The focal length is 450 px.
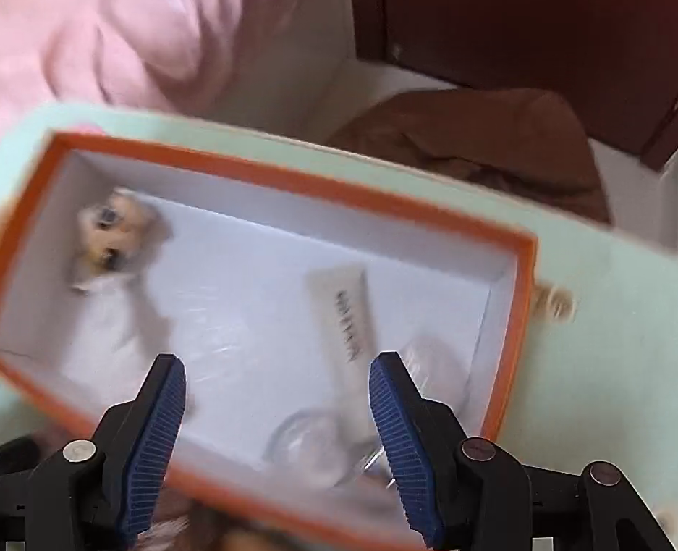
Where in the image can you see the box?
(276, 184)

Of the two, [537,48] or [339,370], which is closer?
[339,370]

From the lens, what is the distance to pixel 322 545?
0.528ft

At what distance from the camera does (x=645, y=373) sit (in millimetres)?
157

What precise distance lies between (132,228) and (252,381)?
0.306 feet

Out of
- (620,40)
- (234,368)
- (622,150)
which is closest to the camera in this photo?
(234,368)

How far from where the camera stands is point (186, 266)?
19.6 cm

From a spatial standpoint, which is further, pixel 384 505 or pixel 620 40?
pixel 620 40

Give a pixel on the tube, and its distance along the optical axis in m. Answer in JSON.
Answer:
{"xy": [349, 329], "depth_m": 0.180}

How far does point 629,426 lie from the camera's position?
0.153 metres

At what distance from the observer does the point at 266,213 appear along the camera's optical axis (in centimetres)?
18.5

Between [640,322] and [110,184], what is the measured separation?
0.859 feet

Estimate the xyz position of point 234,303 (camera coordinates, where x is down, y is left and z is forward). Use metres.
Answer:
(0.012, 0.045, 0.189)

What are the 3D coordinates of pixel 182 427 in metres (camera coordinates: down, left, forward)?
(0.067, 0.066, 0.178)

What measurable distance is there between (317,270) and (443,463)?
4.81 inches

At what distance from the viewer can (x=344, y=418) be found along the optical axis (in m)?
0.171

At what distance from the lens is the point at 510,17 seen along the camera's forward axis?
59.7cm

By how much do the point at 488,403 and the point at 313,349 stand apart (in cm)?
7.5

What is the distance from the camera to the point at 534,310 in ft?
0.558
